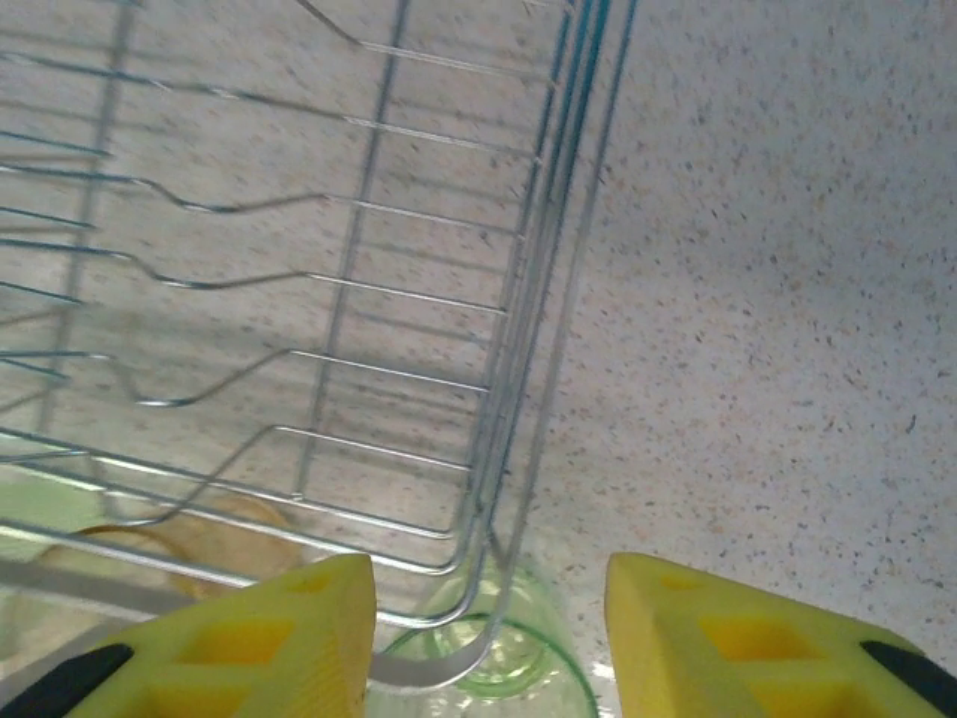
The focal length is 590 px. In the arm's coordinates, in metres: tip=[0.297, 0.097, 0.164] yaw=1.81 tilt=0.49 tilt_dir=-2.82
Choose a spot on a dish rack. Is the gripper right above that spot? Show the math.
Dish rack: pixel (287, 265)
Spot straight below the gripper: (504, 459)
Error right in the picture ≈ -0.093 m
Error up in the picture ≈ 0.084 m
Picture right, in the arm's axes = (cos(yaw), sin(yaw)) = (cos(1.81), sin(1.81)) = (-0.237, 0.972)
Picture up, in the arm's axes = (-sin(yaw), cos(yaw)) = (-0.972, -0.237)
Move = error right × picture right + error up × picture up = -0.093 × (-0.237, 0.972) + 0.084 × (-0.972, -0.237) = (-0.060, -0.110) m
New position = tip + move = (0.297, 0.097) + (-0.060, -0.110) = (0.237, -0.013) m
Distance to move = √((-0.060)² + (-0.110)²) = 0.125 m
Lined up (within 0.02 m)? 0.125 ≥ 0.02, so no
